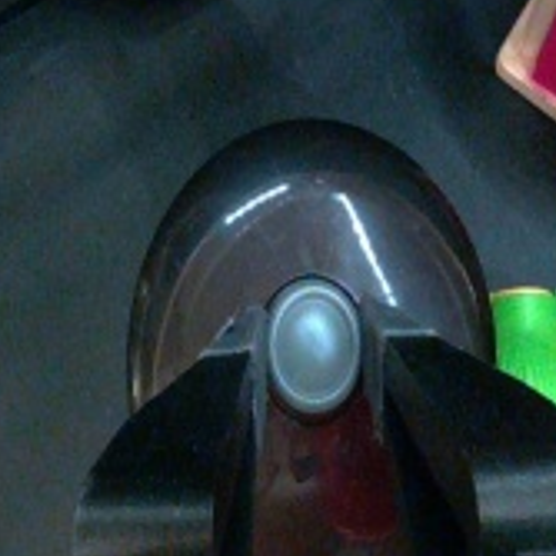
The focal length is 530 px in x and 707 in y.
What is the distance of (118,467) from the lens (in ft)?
0.25

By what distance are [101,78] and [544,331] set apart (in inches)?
9.39

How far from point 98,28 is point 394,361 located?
256 mm

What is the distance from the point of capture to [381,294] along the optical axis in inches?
5.49

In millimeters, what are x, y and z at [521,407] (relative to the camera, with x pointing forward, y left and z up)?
(83, -39, -16)

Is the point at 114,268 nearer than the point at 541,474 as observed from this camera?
No

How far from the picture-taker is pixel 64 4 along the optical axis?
30.3 cm

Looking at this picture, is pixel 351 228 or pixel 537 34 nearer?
pixel 351 228

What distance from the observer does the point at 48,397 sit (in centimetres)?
24.8

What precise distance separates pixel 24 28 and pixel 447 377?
0.986ft

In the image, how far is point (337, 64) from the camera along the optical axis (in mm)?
269

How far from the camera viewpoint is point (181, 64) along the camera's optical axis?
28.2cm

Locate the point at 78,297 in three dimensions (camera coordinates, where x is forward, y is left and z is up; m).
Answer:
(0.258, 0.098, -0.007)

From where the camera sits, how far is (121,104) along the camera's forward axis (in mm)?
281

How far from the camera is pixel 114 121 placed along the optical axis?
0.916 ft

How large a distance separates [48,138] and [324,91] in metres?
0.15

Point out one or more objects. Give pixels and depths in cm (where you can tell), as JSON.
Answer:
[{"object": "pot lid", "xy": [238, 234], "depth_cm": 14.3}, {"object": "grey knob", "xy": [314, 341]}]

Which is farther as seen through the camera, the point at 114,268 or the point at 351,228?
the point at 114,268
